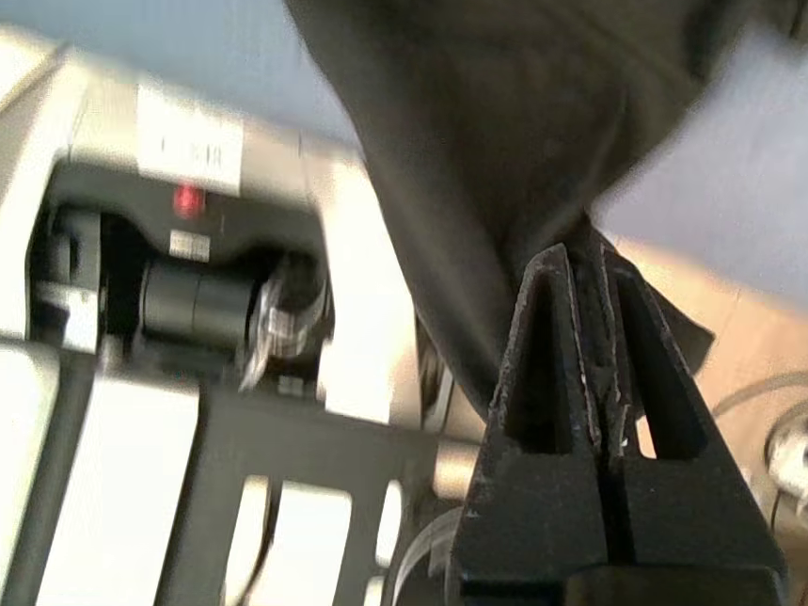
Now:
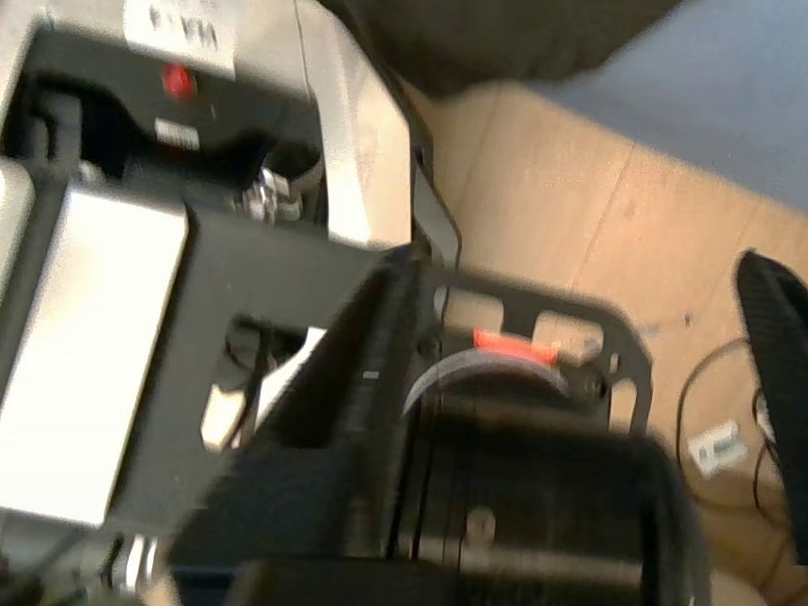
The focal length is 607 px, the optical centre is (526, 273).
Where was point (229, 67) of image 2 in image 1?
[234, 183]
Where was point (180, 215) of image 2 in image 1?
[193, 396]
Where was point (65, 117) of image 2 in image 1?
[86, 234]
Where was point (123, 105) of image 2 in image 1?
[139, 224]
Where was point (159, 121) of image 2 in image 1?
[173, 234]
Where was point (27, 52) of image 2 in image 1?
[48, 182]
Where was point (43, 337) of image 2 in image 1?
[74, 515]
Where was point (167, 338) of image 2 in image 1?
[186, 509]
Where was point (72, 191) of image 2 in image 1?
[96, 382]
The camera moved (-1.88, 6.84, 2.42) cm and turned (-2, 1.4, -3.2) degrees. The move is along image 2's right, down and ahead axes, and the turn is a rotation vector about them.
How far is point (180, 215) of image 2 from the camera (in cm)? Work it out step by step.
Match in image 1: (193, 396)
Lens distortion: small
Without the rotation = (193, 396) rotated by (2, -1.4, 3.2) degrees = (170, 356)
Shift in y = 356 - 215 = 141 px
Pixels from centre = 356 - 273 = 83 px
Depth = (focal length × move down - pixels from centre × move ahead) / shift = (607 × 6.84 - 83 × 2.42) / 141 = (4151.88 - 200.86) / 141 = 3951.02 / 141 = 28.0 cm
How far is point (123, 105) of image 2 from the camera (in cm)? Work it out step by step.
Match in image 1: (139, 224)
Lens distortion: small
Without the rotation = (139, 224) rotated by (2, -1.4, 3.2) degrees = (120, 179)
Shift in y = 179 - 105 = 74 px
Pixels from centre = 179 - 273 = -94 px
Depth = (focal length × move down - pixels from centre × move ahead) / shift = (607 × 6.84 - (-94) × 2.42) / 74 = (4151.88 - (-227.48)) / 74 = 4379.36 / 74 = 59.2 cm
